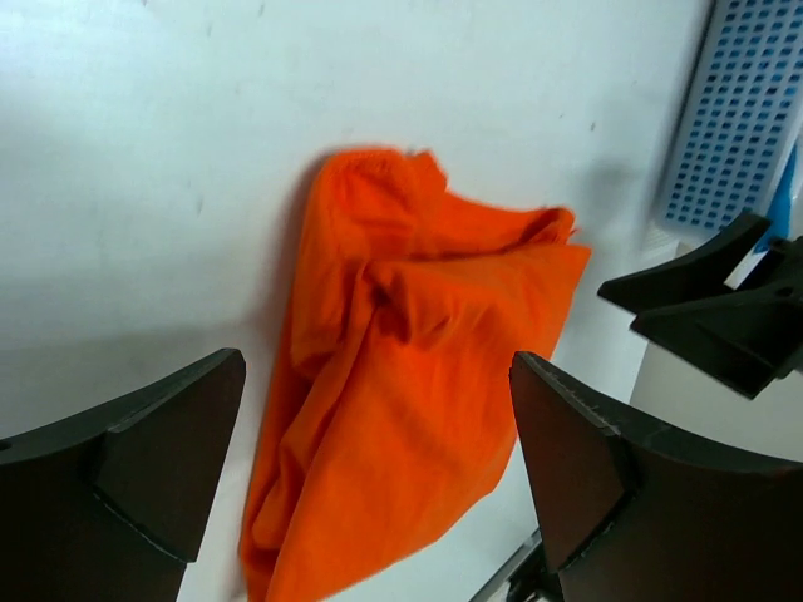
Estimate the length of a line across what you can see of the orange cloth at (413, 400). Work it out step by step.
Actual size: about 19.7 cm
Edge pixels: (379, 569), (455, 195)
Apparent size = sqrt((455 - 379)^2 + (569 - 195)^2) = 382 px
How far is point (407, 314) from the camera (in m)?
0.19
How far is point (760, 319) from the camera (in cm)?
29.8
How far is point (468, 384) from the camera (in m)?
0.24
